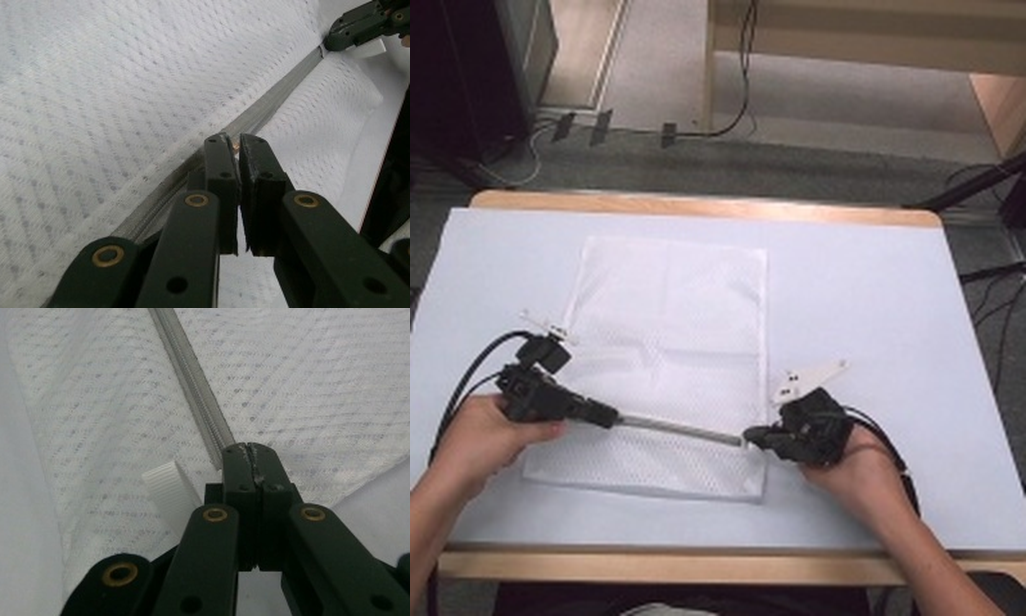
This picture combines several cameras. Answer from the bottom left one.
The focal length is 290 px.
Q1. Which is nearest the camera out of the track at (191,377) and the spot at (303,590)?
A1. spot at (303,590)

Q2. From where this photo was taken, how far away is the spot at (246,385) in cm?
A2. 13.4

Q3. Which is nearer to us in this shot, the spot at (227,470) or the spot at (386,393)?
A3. spot at (227,470)

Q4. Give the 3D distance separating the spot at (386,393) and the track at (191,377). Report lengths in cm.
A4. 8.7

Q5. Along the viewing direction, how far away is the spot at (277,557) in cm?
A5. 7.5

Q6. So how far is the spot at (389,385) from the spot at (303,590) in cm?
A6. 9.7

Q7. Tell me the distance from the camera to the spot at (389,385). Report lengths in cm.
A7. 11.5

